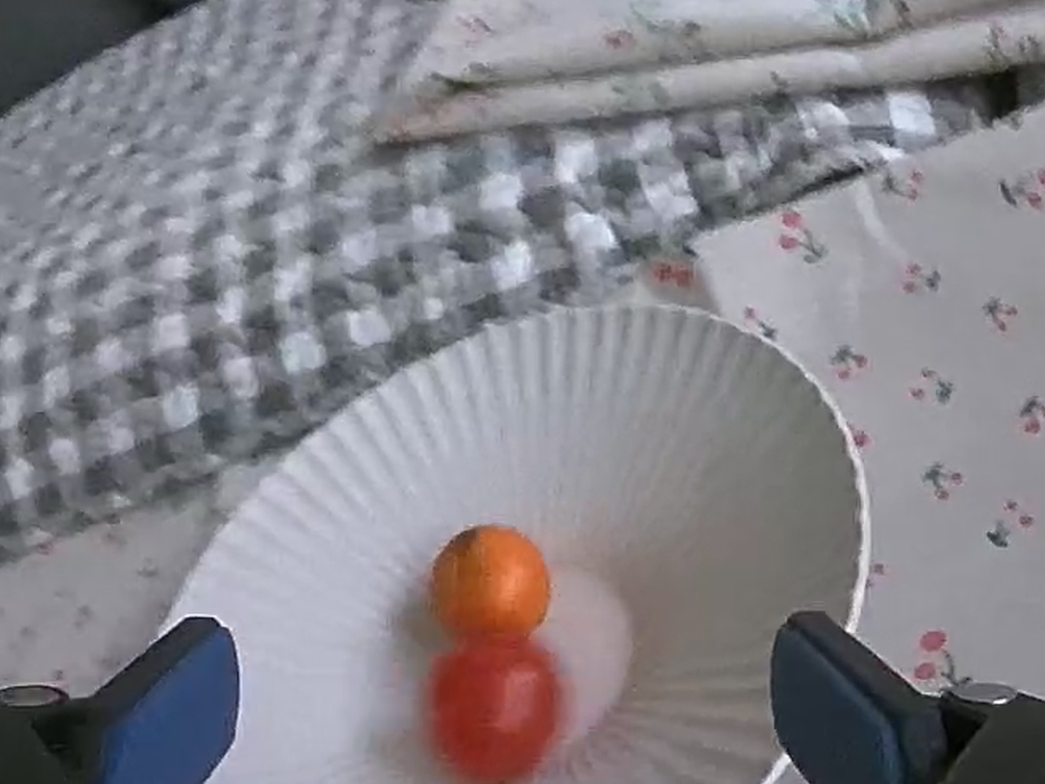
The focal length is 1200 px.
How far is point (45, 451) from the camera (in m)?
0.50
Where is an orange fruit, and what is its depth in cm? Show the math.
Location: (491, 582)
Edges: (427, 585), (550, 585)
Size in the image = 550 − 427 = 123 px
Physical size ≈ 3.5 cm
Distance = focal length × physical size ÷ size in the image = 1200 × 3.5 ÷ 123 = 34.1 cm
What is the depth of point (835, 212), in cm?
37.0
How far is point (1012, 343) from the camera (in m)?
0.32
